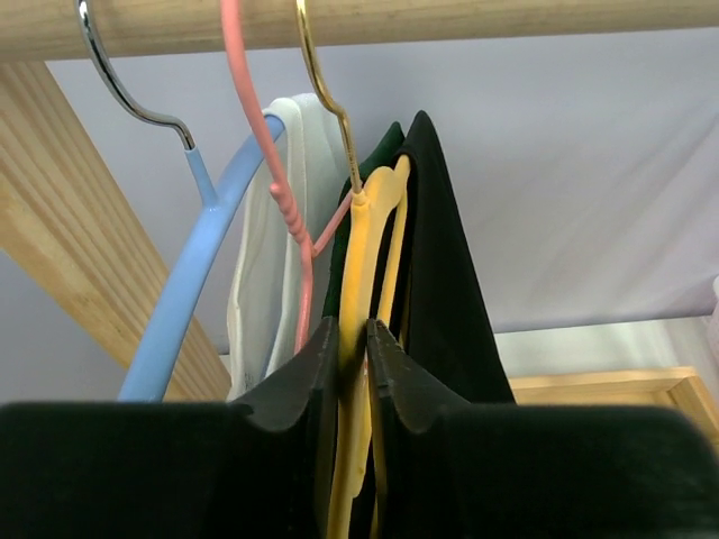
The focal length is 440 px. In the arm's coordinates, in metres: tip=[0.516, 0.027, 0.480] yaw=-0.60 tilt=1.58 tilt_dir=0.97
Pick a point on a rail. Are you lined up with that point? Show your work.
Rail: at (449, 21)
Going straight down, the gripper lands at: (355, 330)
Offset right in the picture ≈ 0.024 m
Offset up in the picture ≈ 0.023 m
Picture right, in the arm's axes = (cos(yaw), sin(yaw)) = (cos(-0.60), sin(-0.60)) = (0.825, -0.565)
Picture up, in the arm's axes = (-sin(yaw), cos(yaw)) = (0.565, 0.825)
Move = offset right × picture right + offset up × picture up = 0.024 × (0.825, -0.565) + 0.023 × (0.565, 0.825) = (0.033, 0.005) m
Target = tip + move = (0.516, 0.027) + (0.033, 0.005) = (0.549, 0.032) m
Distance to move = √(0.033² + 0.005²) = 0.033 m
Lined up (within 0.02 m)? 0.033 ≥ 0.02, so no
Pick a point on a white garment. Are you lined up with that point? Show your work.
White garment: at (264, 281)
Going straight down, the gripper lands at: (355, 330)
Offset right in the picture ≈ -0.047 m
Offset up in the picture ≈ 0.056 m
Picture right, in the arm's axes = (cos(yaw), sin(yaw)) = (cos(-0.60), sin(-0.60)) = (0.825, -0.565)
Picture up, in the arm's axes = (-sin(yaw), cos(yaw)) = (0.565, 0.825)
Move = offset right × picture right + offset up × picture up = -0.047 × (0.825, -0.565) + 0.056 × (0.565, 0.825) = (-0.007, 0.073) m
Target = tip + move = (0.516, 0.027) + (-0.007, 0.073) = (0.509, 0.100) m
Distance to move = √((-0.007)² + 0.073²) = 0.073 m
Lined up (within 0.02 m)? 0.073 ≥ 0.02, so no
